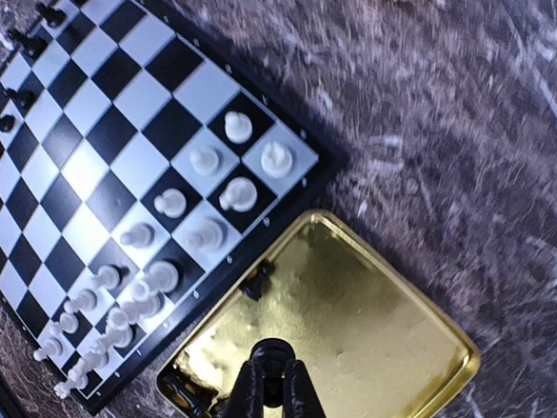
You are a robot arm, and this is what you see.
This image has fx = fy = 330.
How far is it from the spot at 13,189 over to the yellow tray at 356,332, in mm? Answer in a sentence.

They're about 280 millimeters apart.

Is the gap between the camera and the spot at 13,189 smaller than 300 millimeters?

Yep

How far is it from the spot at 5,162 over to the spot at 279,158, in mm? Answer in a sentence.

The distance is about 225 millimeters.

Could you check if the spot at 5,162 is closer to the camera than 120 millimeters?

Nope

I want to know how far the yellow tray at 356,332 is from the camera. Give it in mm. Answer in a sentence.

It's 202 millimeters away.

